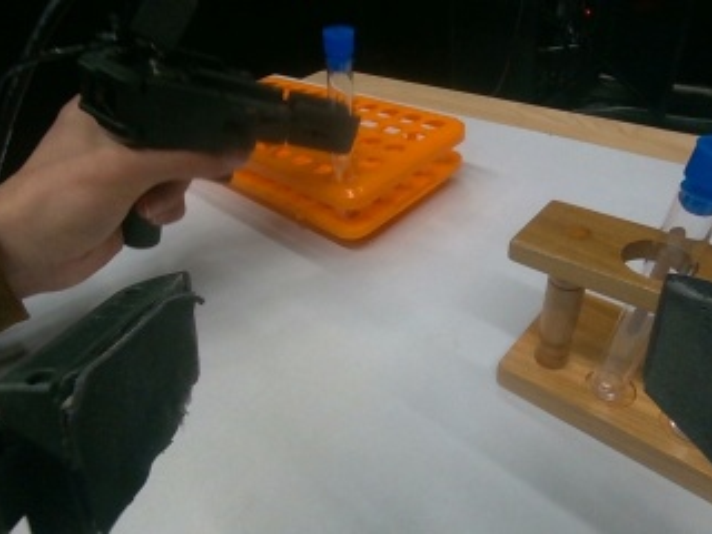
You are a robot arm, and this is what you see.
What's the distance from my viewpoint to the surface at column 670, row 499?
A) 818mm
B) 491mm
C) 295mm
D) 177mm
D
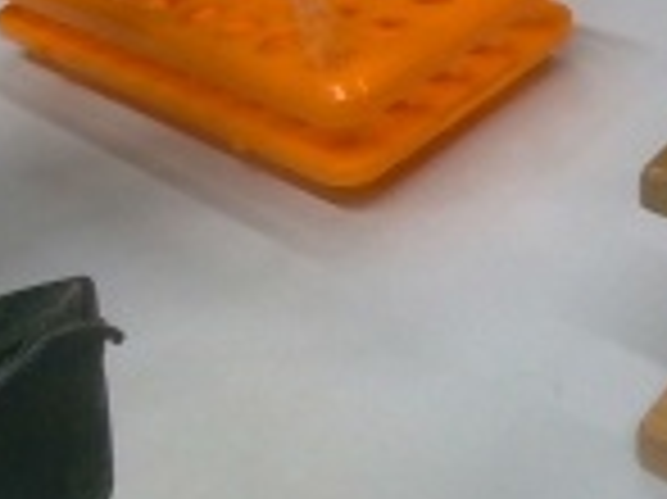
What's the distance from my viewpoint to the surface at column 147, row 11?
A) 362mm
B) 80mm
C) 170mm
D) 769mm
A
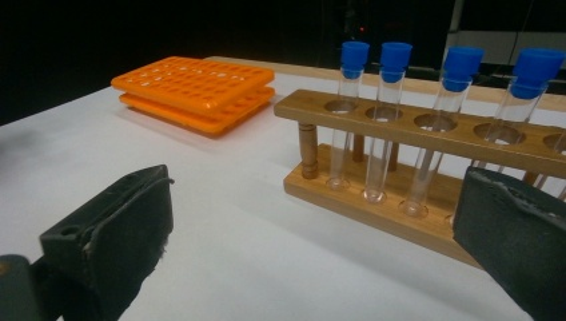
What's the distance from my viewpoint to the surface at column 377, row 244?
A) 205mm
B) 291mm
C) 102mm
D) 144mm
A
